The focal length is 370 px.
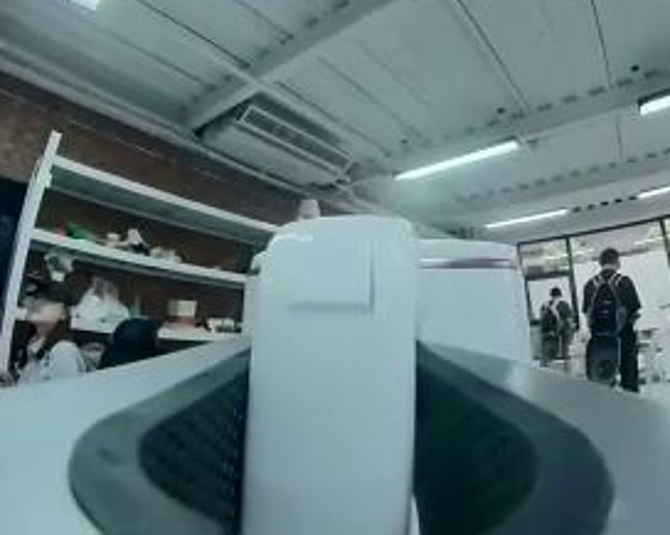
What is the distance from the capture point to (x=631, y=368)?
2.792 m

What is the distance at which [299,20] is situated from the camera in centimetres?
195.0

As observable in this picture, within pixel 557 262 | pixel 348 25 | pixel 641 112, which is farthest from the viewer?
pixel 557 262

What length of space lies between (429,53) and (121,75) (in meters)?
2.499

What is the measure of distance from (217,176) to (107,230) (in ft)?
3.782

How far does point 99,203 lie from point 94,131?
0.575 m

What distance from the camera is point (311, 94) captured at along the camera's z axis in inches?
109.63

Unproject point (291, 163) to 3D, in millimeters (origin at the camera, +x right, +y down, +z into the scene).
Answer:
(-423, -976, 3442)

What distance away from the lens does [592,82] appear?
7.637 ft

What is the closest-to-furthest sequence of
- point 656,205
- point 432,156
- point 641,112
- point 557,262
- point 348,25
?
point 348,25
point 641,112
point 432,156
point 656,205
point 557,262

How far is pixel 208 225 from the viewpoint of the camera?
2943 millimetres

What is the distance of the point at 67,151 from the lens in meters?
2.334

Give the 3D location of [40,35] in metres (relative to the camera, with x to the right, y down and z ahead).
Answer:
(-2.302, -1.578, 2.009)

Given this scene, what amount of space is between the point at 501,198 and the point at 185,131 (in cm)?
415.4

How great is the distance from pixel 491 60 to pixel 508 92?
1.643 feet

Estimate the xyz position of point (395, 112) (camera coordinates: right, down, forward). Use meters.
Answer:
(0.529, -1.326, 2.976)

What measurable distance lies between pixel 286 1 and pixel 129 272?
223.8 cm

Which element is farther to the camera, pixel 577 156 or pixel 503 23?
pixel 577 156

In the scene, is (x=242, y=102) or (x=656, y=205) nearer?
(x=242, y=102)

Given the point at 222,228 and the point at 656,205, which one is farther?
the point at 656,205

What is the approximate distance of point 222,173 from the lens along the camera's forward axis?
3370 mm

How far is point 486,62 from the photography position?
224.3cm

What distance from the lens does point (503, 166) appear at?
4000 millimetres
